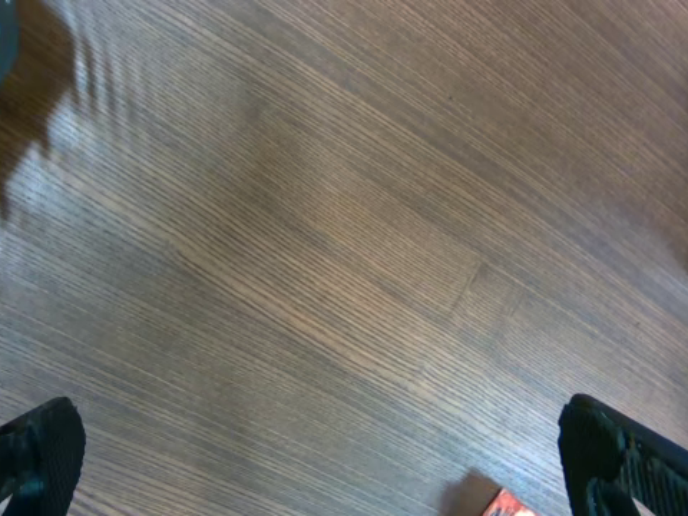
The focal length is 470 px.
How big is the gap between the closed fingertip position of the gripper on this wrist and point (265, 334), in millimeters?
167

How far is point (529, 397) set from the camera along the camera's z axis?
0.308m

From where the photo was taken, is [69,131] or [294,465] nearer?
[69,131]

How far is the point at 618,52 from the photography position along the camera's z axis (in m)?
0.335

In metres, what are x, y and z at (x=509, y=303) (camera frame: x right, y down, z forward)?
(0.106, 0.029, 0.304)

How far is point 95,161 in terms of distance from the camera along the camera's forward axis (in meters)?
0.232

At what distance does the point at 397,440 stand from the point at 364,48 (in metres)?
0.236

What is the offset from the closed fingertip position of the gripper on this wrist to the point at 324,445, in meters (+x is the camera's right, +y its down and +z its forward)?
(-0.006, 0.073, 0.171)

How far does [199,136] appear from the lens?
24.8 centimetres

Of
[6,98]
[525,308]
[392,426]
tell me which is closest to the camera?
[6,98]

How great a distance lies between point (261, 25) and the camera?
26.0 centimetres

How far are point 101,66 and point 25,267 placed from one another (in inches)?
4.30

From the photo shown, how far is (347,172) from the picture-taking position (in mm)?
273

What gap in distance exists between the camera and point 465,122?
29.7 cm

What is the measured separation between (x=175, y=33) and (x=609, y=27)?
29.5cm

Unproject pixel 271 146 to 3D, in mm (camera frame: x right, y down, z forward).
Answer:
(-41, -62, 260)

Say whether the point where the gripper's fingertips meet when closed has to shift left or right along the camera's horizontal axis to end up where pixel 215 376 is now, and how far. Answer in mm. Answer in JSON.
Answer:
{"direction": "left", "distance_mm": 64}

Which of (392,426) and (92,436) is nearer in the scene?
(92,436)

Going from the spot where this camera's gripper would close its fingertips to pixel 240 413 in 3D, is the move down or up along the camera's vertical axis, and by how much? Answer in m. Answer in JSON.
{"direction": "down", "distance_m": 0.051}

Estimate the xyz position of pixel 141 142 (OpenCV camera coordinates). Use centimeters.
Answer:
(-10.7, -6.1, 23.9)

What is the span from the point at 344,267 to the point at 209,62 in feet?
0.446

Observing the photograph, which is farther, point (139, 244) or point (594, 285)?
point (594, 285)

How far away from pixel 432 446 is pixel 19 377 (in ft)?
0.755

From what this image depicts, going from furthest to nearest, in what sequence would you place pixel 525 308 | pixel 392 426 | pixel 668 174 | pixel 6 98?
1. pixel 668 174
2. pixel 525 308
3. pixel 392 426
4. pixel 6 98

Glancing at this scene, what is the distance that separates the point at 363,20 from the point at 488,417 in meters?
0.257

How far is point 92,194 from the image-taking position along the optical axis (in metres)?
0.232

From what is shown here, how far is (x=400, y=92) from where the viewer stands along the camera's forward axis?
0.284m
